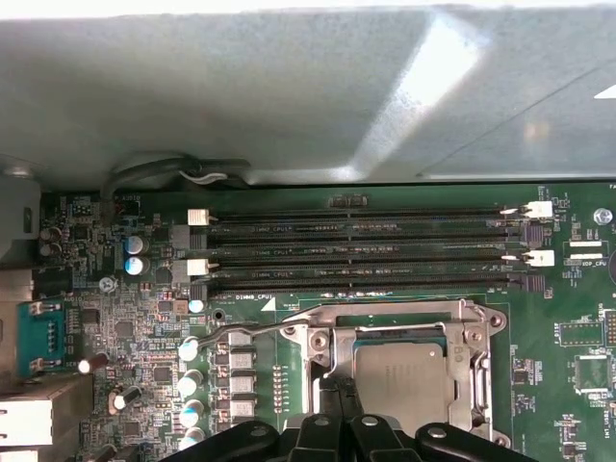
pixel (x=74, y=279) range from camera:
17.2 cm.
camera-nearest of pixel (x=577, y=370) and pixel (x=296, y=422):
Pixel (x=296, y=422).
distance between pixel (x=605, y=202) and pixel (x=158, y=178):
20.2 cm.
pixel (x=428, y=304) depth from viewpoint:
17.2 cm.
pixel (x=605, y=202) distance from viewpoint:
17.6 cm.
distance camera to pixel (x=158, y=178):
15.8 cm.
